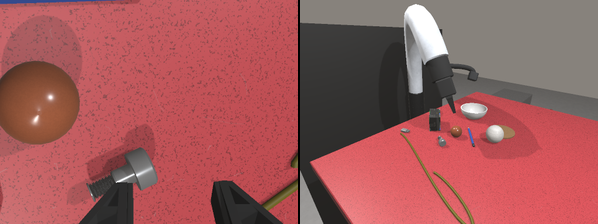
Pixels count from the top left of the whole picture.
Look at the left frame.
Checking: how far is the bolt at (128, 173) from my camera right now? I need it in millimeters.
198 millimeters
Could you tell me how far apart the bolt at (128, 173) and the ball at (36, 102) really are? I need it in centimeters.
7.2 centimeters
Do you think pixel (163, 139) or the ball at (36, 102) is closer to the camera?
the ball at (36, 102)
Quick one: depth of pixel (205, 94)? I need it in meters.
0.220 meters
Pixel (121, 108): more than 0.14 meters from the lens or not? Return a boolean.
true
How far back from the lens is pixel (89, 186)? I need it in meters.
0.196 meters
